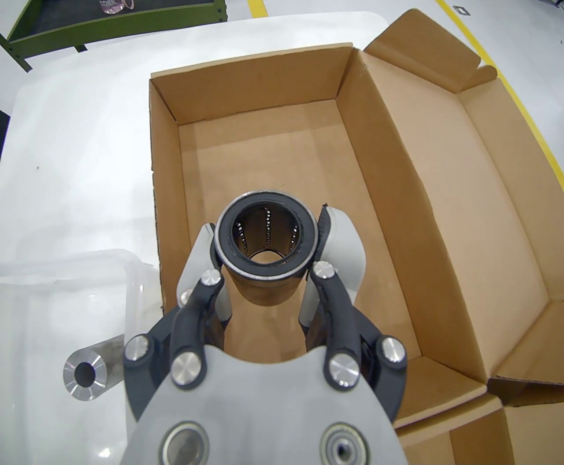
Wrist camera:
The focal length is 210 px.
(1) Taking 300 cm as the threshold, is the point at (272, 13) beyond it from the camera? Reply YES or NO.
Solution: NO.
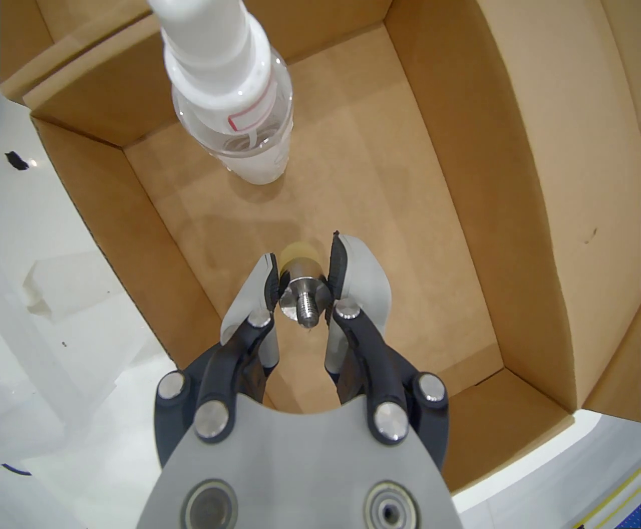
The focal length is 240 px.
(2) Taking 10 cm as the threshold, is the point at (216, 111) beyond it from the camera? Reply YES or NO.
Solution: NO.
